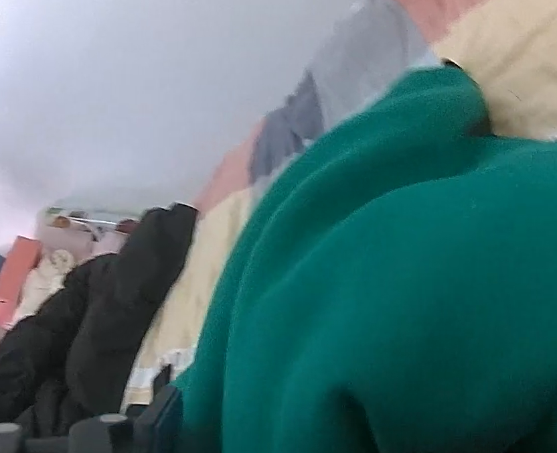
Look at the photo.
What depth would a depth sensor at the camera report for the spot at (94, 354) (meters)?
0.66m.

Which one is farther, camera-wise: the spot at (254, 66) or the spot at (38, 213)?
The spot at (38, 213).

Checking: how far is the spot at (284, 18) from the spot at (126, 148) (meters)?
0.78m.

